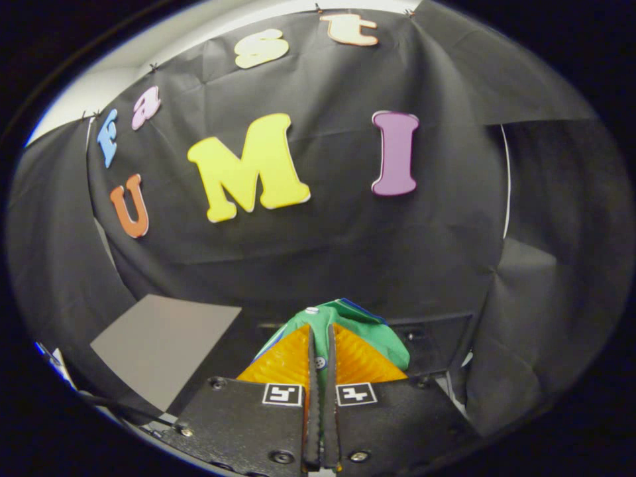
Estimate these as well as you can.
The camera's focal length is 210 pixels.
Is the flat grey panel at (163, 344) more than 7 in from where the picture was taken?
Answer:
yes
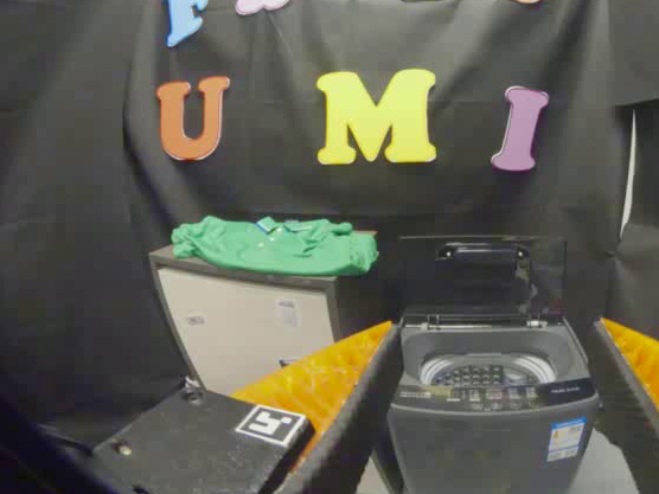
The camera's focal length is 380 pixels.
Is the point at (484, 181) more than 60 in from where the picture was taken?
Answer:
no
